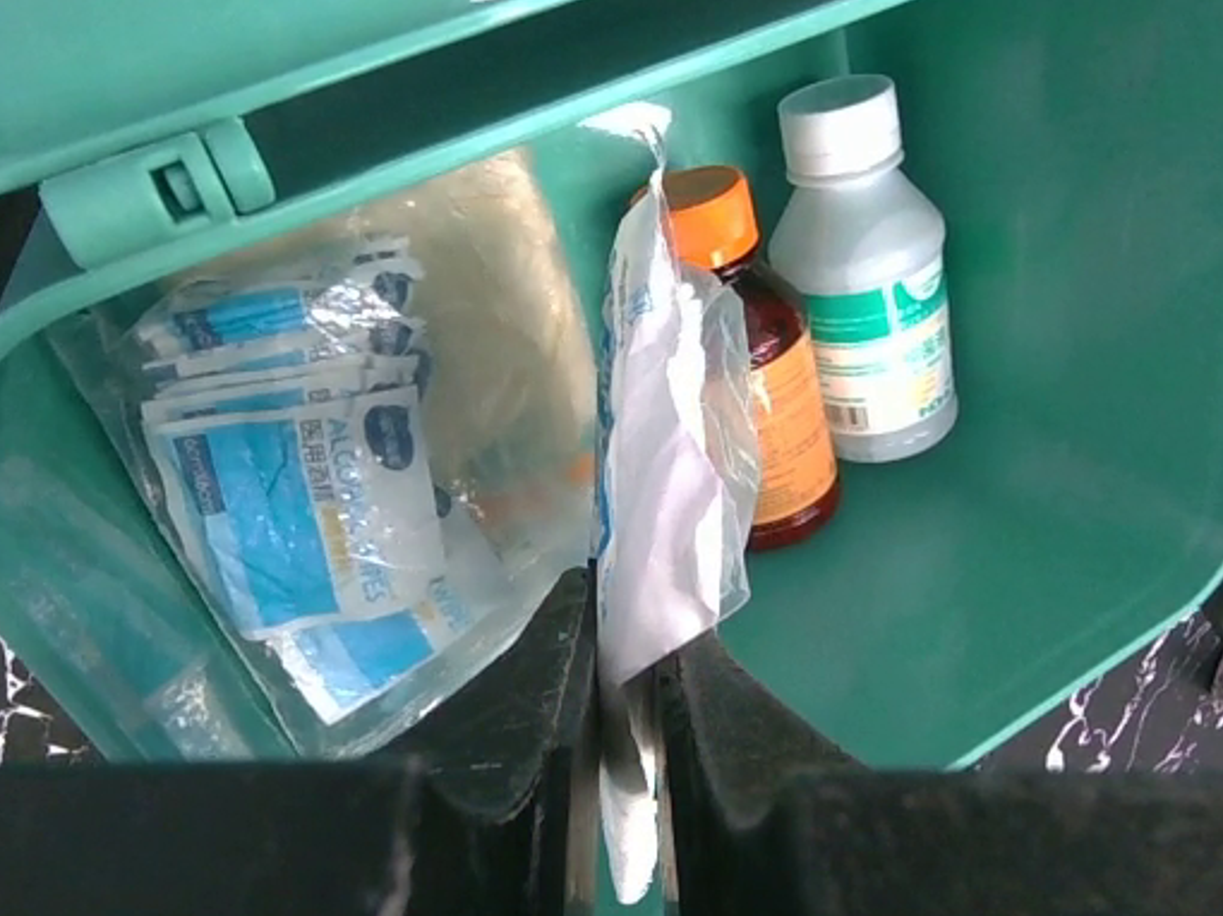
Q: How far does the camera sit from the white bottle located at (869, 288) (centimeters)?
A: Around 23.8 cm.
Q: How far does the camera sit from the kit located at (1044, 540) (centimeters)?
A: Around 24.4 cm.
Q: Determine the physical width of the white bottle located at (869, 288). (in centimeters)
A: It's about 3.9 cm across.
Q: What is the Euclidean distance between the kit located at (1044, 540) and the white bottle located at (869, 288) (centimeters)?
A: Somewhere around 8.0 cm.
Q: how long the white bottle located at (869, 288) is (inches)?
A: About 4.0 in, I think.
